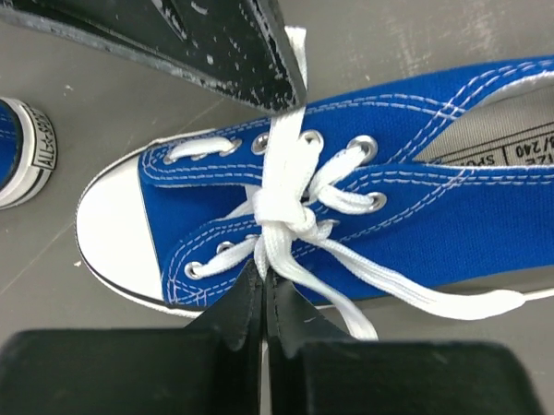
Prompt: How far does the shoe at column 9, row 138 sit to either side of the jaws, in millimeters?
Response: 148 mm left

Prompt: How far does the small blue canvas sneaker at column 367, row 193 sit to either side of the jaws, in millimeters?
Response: 31 mm right

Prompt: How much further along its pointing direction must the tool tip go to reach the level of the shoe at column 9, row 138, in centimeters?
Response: 8.6 cm

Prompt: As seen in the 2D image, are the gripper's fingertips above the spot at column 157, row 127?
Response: no

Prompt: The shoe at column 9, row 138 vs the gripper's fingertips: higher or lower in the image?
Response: higher

